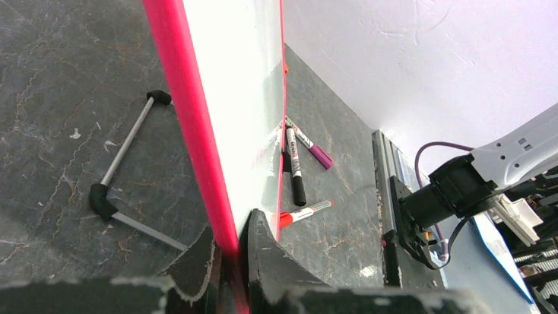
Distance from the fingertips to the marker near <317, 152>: 35.5 centimeters.
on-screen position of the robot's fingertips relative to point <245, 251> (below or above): Above.
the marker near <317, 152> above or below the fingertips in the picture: Above.
